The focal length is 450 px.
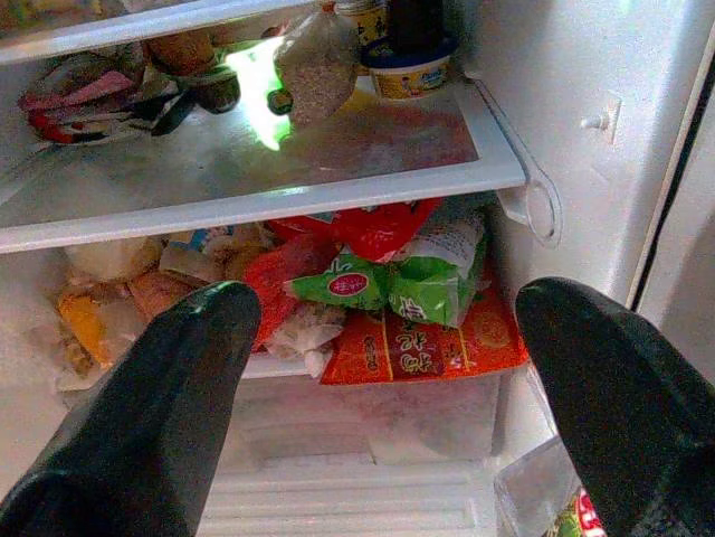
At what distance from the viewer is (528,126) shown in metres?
0.340

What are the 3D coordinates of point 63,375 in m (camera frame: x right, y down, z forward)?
(-0.353, 0.138, 0.538)

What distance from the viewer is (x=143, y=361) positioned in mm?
67

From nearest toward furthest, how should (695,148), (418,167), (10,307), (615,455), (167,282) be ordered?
(615,455)
(695,148)
(418,167)
(10,307)
(167,282)

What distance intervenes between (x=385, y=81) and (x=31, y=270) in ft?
1.453

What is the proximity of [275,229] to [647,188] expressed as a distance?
1.196 ft

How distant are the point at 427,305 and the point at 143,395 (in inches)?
13.75

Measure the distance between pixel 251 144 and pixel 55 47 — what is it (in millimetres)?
227

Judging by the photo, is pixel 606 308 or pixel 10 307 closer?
pixel 606 308

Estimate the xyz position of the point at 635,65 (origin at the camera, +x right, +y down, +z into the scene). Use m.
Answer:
(0.125, -0.088, 0.207)

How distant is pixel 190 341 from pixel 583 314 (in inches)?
2.61

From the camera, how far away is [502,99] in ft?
1.287

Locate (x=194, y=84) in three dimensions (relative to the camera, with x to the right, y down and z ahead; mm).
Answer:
(-203, -215, 559)

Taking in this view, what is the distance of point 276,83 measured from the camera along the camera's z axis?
512mm

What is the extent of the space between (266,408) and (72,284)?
0.922 feet

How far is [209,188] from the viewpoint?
17.04 inches

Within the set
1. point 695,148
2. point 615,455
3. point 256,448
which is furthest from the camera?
point 256,448

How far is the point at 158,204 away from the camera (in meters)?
0.425

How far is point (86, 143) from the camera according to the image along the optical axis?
22.75 inches

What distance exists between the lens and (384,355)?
18.63 inches

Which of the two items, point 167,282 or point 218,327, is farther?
point 167,282

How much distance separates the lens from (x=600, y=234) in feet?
0.876

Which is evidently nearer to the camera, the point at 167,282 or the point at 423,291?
the point at 423,291
